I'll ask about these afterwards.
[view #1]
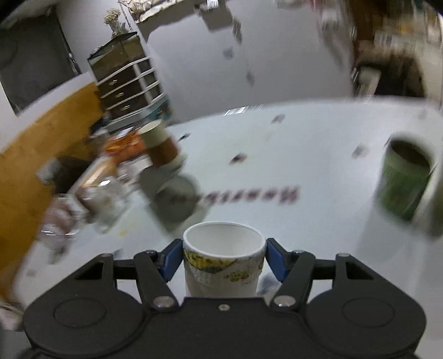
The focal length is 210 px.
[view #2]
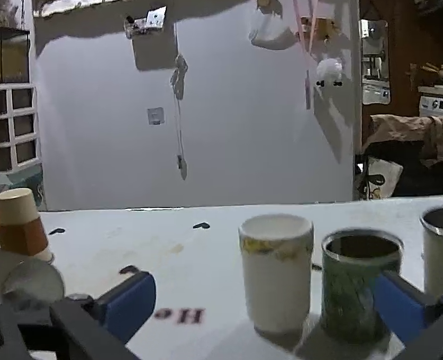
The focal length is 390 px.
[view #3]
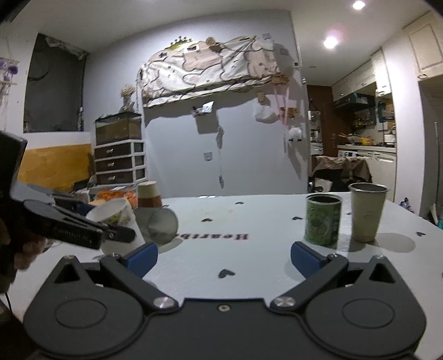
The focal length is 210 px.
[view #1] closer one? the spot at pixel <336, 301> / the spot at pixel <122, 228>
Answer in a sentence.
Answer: Of the spot at pixel <122, 228> and the spot at pixel <336, 301>, the one nearer the lens is the spot at pixel <336, 301>.
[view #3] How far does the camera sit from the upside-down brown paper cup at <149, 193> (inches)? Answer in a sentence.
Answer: The photo places the upside-down brown paper cup at <149, 193> at a depth of 21.1 inches.
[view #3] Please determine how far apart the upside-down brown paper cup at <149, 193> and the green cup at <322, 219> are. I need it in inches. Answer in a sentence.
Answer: The upside-down brown paper cup at <149, 193> and the green cup at <322, 219> are 17.0 inches apart.
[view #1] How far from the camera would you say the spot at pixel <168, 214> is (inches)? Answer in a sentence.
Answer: From where the picture was taken, the spot at pixel <168, 214> is about 11.6 inches away.
